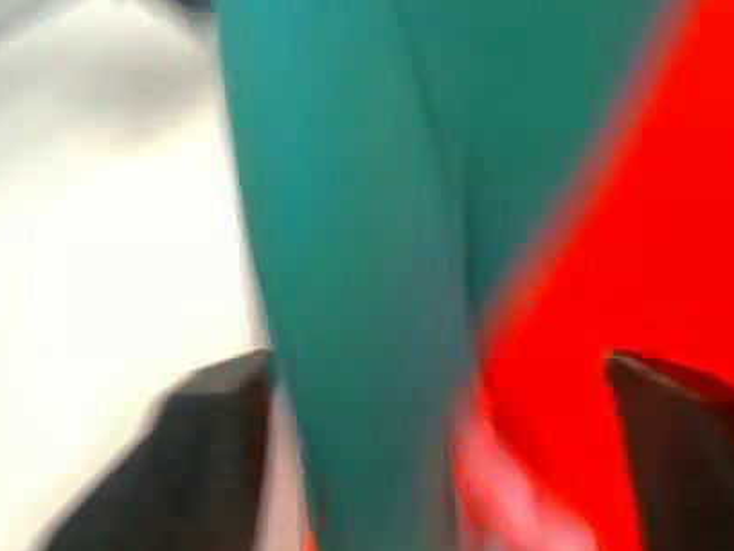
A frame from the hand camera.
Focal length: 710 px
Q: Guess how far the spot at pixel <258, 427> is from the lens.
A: 3.3 in.
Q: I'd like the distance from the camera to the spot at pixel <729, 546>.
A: 2.5 in.
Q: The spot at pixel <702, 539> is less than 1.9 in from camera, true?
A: No.
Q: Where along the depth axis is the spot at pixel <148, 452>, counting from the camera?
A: 2.8 in.
